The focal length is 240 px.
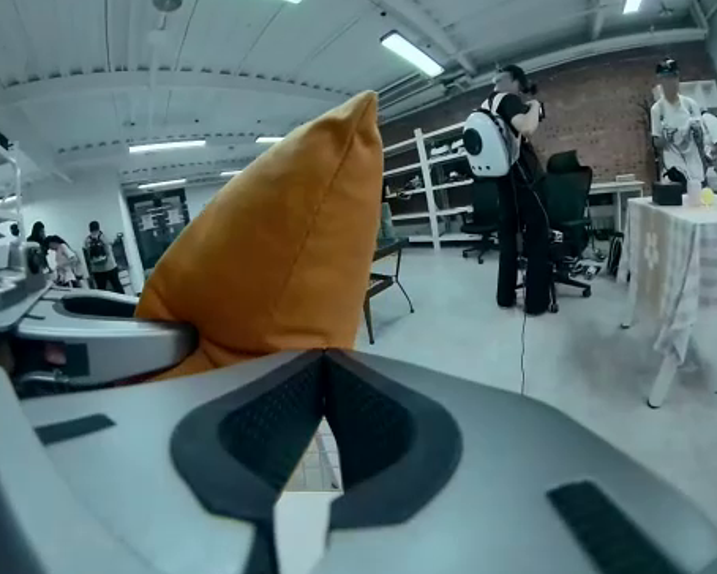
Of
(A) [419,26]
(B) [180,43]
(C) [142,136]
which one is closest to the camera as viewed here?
(B) [180,43]

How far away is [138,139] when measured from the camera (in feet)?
8.222

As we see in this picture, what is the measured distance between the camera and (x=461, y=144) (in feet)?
9.906

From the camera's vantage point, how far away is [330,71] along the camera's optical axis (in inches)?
94.65

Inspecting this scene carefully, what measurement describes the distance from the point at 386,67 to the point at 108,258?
5.589 m

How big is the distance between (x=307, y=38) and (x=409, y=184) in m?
2.788

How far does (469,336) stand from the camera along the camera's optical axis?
5.362 feet

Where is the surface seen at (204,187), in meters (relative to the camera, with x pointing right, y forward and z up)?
(-3.350, 4.212, 2.062)

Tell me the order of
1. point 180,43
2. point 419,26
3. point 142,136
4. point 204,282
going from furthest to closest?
point 142,136 > point 419,26 > point 180,43 > point 204,282

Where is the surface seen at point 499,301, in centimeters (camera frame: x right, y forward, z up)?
(116.4, 188.4, -15.1)

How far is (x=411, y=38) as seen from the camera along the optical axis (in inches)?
74.71

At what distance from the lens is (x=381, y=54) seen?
2177 mm

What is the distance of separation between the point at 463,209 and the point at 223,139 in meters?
4.526

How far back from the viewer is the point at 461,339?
163.0 cm

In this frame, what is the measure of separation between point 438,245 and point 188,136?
492.3cm

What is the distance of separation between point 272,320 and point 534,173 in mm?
1875

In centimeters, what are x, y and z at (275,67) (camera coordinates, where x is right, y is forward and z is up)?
(-96.6, 200.8, 263.8)

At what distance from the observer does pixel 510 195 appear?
4.959ft

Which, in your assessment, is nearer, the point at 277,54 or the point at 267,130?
the point at 277,54

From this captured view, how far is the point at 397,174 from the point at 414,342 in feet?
11.344

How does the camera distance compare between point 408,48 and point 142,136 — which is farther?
point 142,136

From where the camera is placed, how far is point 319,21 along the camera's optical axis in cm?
140.1
